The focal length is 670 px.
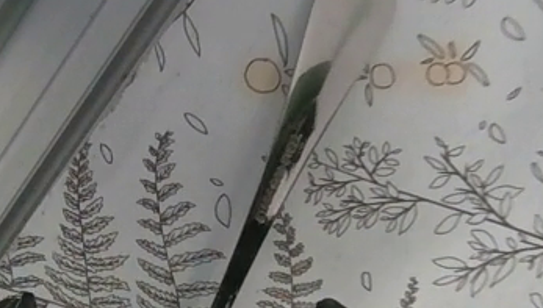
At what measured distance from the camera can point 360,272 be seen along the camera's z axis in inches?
6.52

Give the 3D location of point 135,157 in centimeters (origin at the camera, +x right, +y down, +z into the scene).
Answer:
(-3.3, 0.1, 15.8)

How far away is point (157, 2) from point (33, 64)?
0.107 ft

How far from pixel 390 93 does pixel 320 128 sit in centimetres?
1.8

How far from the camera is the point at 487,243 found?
167 mm

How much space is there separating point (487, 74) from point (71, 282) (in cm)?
10.9

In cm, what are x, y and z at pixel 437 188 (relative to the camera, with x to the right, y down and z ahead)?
(3.8, 0.8, 16.4)

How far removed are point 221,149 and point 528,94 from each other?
0.07 metres

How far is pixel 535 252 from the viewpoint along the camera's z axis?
0.17 meters

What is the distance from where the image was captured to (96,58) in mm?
155

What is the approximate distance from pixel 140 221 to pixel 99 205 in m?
0.01

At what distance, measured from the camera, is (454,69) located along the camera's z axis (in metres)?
0.16

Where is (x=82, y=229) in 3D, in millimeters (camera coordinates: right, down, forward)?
(-46, 18, 159)

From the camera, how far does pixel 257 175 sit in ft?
0.53

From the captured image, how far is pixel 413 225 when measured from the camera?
0.540ft

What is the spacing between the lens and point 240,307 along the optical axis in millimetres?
165

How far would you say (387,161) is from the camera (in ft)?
0.53
